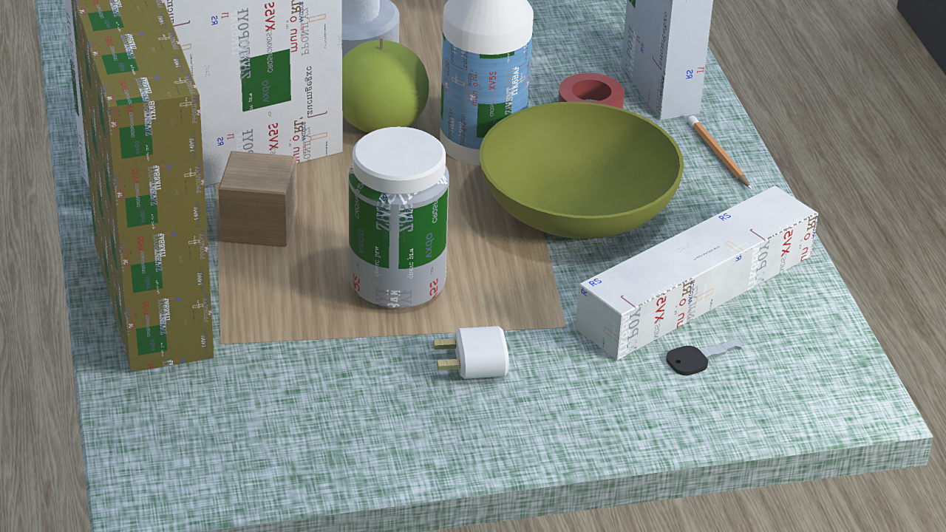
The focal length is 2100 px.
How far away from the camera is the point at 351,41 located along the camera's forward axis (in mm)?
1714

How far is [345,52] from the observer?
172.0 cm

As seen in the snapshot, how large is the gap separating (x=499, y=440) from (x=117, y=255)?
0.280 meters

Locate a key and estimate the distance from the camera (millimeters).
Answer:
[696,357], 1452 millimeters

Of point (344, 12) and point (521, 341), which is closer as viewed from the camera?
point (521, 341)

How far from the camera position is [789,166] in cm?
302.3

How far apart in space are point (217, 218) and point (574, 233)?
0.268 meters

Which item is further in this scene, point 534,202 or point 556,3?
point 556,3

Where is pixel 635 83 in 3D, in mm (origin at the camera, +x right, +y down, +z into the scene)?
(134, -150, 1729)

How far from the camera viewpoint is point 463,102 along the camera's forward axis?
160.1 centimetres

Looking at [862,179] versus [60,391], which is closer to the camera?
[60,391]

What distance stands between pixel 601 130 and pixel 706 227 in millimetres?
158

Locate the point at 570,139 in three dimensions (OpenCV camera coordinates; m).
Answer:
(0.076, -0.098, 1.630)

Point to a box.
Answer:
[145,179]

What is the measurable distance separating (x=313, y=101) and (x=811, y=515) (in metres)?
1.085

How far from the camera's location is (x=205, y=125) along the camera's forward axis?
61.60 inches

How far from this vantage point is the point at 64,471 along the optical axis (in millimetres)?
2473

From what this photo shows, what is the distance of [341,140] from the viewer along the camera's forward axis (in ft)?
5.356

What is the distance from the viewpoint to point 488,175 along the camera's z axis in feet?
5.064
